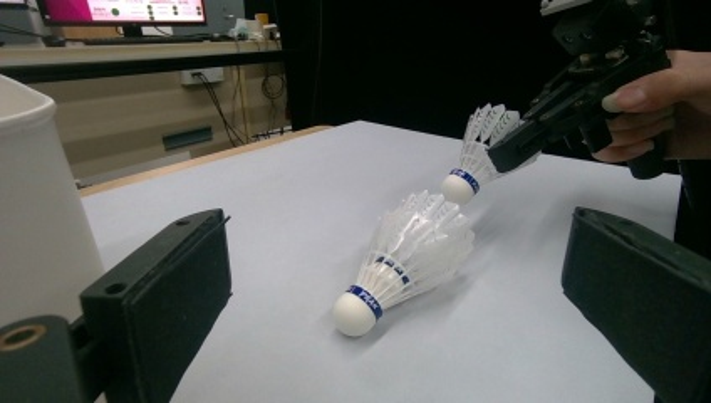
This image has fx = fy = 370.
Distance of the held shuttlecock at (478, 155) from the lens?
A: 5.2 inches
B: 11.3 inches
=> B
Depth to point (540, 276), please.
A: 10.5 inches
B: 5.4 inches
C: 39.5 inches
D: 20.4 inches
=> A
point (391, 378) further than 11 inches from cam
A: Yes
B: No
=> B
